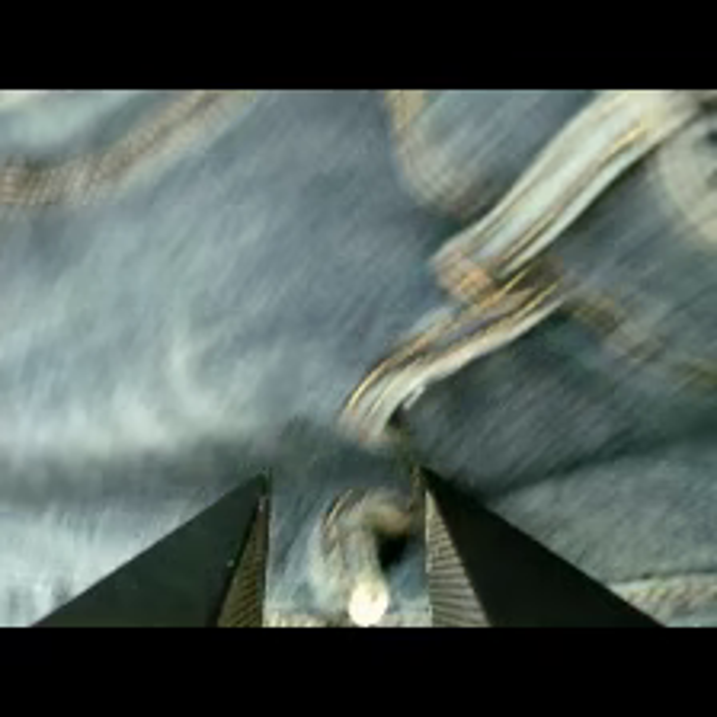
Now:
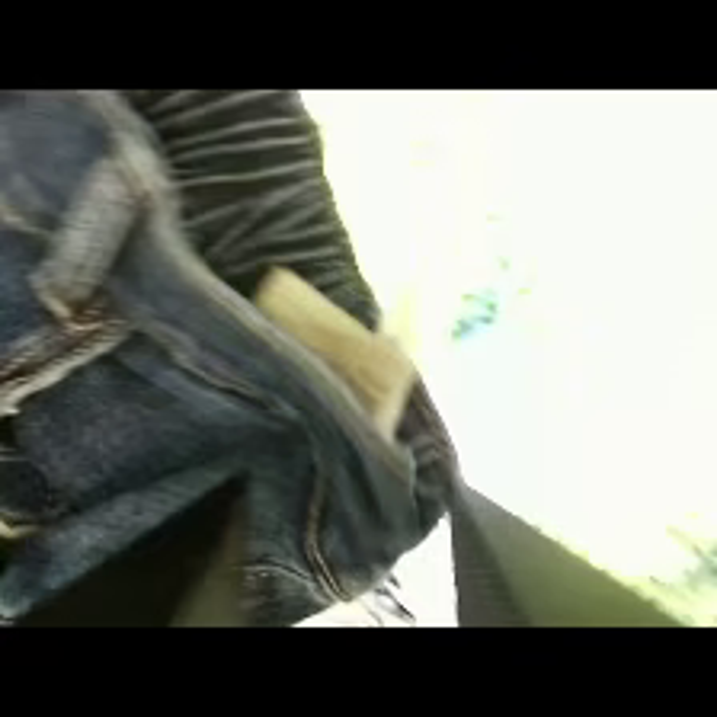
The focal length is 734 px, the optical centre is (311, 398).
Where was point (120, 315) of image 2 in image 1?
[553, 283]
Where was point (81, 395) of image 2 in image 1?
[489, 378]
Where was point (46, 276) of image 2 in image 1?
[465, 242]
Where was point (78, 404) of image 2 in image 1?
[484, 389]
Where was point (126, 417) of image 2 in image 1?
[541, 404]
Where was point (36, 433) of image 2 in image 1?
[431, 422]
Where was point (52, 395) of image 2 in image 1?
[456, 378]
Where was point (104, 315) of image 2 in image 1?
[531, 284]
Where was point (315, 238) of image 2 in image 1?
out of view
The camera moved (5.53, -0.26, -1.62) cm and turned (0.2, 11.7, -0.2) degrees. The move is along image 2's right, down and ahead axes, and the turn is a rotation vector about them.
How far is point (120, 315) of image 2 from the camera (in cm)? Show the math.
In image 1: (553, 283)
Lens distortion: small
With the camera's turn undone = (553, 283) rotated by (-0.2, -11.7, 0.2) degrees = (396, 291)
Shift in x = 396 - 120 = 276 px
Pixels from centre = 396 - 311 = 85 px
Depth = (focal length × move right - pixels from centre × move ahead) / shift = (734 × 5.53 - 85 × (-1.62)) / 276 = (4059.02 - (-137.7)) / 276 = 4196.72 / 276 = 15.2 cm
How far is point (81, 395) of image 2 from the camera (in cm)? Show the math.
In image 1: (489, 378)
Lens distortion: small
With the camera's turn undone = (489, 378) rotated by (-0.2, -11.7, 0.2) degrees = (336, 381)
Shift in x = 336 - 81 = 255 px
Pixels from centre = 336 - 311 = 25 px
Depth = (focal length × move right - pixels from centre × move ahead) / shift = (734 × 5.53 - 25 × (-1.62)) / 255 = (4059.02 - (-40.5)) / 255 = 4099.52 / 255 = 16.1 cm
